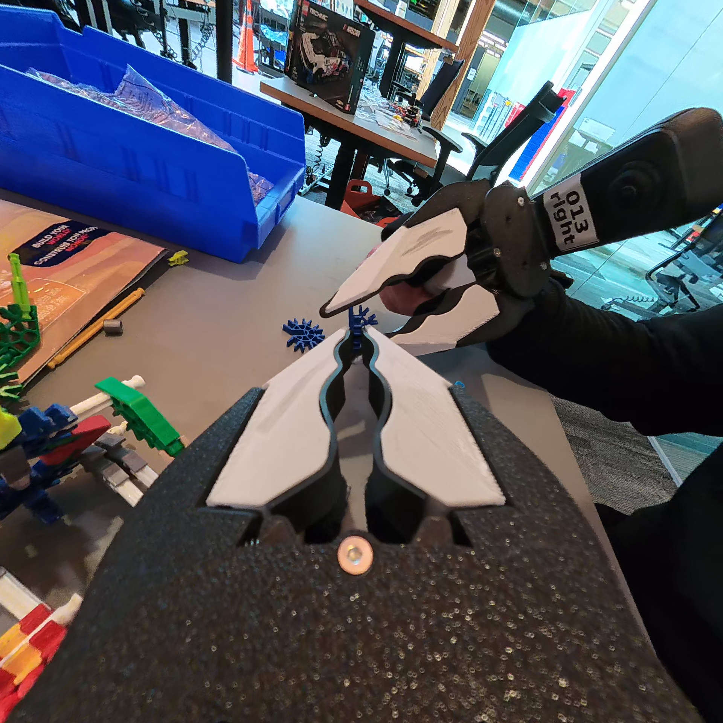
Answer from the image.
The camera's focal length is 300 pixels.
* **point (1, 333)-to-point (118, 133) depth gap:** 6.2 centimeters
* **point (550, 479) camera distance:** 6.8 centimeters
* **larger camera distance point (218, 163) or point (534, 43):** Point (534, 43)
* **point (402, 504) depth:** 7.0 centimeters
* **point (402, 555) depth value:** 5.1 centimeters
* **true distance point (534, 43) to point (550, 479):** 671.1 centimeters
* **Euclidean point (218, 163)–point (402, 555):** 28.7 centimeters
